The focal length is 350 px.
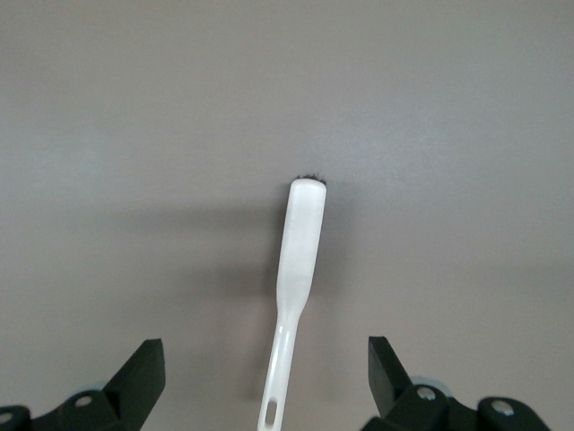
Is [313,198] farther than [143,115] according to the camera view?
No

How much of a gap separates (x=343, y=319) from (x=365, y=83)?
11.11 inches

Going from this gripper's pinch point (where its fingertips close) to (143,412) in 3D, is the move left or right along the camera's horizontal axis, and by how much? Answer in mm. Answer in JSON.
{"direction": "left", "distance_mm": 43}

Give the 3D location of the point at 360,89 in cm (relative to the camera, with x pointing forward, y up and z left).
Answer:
(40.1, 14.8, -8.2)

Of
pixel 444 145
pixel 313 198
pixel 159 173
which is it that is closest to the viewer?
pixel 313 198

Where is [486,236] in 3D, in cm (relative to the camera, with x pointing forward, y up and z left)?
(40.6, -2.3, -23.2)

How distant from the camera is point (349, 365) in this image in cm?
43.3

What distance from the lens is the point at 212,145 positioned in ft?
1.383

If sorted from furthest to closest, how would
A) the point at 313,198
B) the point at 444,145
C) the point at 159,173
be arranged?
the point at 159,173
the point at 444,145
the point at 313,198

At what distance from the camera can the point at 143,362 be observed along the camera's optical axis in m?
0.129

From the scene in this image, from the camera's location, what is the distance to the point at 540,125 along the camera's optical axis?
38.9 centimetres

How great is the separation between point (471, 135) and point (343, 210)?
0.169 metres

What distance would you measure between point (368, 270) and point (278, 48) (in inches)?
11.15

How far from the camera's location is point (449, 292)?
0.415 metres

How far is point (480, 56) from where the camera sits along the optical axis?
0.387 metres

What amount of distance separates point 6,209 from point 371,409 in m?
0.539

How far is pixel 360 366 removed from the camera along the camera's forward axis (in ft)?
1.418

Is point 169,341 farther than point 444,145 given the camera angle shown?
Yes

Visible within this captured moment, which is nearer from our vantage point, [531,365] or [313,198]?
[313,198]

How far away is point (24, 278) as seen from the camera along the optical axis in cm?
45.8

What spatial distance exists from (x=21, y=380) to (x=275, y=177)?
447 mm

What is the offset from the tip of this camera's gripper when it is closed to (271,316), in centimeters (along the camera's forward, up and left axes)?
(27.3, -6.5, 1.2)

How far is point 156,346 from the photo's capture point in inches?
5.78

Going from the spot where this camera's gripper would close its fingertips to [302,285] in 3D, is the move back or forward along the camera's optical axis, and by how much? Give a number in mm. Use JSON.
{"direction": "forward", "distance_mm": 205}

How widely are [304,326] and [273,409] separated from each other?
10.6 cm

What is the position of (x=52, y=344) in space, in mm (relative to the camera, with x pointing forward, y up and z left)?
(464, -172, 319)

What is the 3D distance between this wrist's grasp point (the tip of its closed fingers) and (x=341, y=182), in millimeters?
279
